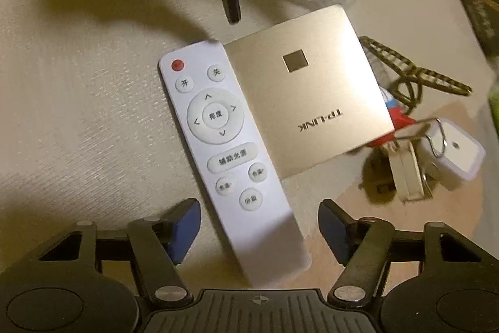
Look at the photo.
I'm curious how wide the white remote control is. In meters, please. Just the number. 0.034
